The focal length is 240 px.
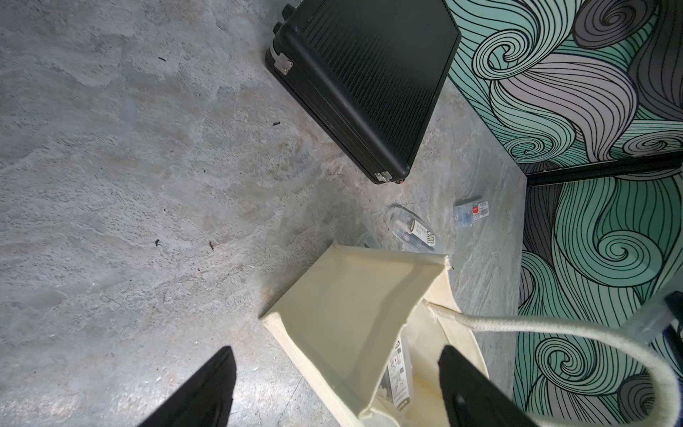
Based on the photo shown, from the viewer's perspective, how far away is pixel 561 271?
27.84 inches

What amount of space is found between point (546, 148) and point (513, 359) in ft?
1.89

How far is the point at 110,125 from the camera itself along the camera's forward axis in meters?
0.20

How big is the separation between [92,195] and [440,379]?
0.26 m

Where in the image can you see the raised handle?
(535, 325)

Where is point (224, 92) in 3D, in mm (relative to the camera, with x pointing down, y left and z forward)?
(-121, 116, 246)

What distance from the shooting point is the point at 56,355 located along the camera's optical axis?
0.17 metres

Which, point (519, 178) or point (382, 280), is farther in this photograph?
point (519, 178)

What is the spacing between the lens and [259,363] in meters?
0.25

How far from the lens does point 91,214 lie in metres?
0.19

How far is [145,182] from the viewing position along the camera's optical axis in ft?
0.68

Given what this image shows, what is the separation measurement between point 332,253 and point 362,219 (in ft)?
0.28

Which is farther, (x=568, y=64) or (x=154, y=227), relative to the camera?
(x=568, y=64)

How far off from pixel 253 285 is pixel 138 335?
0.10 meters

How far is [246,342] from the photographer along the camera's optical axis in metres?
0.25

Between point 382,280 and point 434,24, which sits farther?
point 434,24

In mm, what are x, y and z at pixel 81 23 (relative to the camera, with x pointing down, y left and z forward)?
(-144, 200, 188)

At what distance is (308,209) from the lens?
0.30 m
